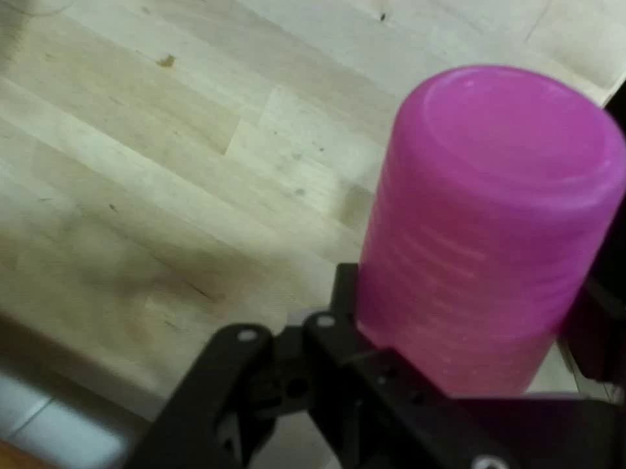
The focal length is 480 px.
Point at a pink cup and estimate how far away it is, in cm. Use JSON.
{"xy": [507, 168], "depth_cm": 11.3}
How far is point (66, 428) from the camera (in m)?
0.362
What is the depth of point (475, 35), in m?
0.205
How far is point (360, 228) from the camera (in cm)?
25.2
